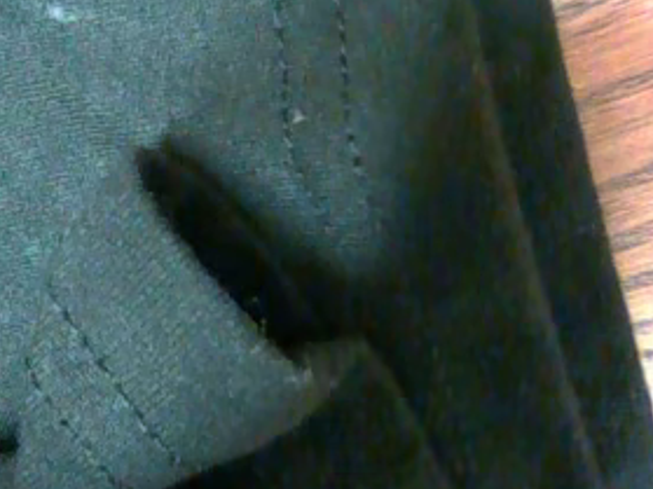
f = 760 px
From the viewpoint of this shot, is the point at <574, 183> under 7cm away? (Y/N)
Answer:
N
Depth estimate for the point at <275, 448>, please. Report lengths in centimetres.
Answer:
9cm
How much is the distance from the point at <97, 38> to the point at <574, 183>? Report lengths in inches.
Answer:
2in
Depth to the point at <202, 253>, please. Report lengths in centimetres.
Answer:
9cm
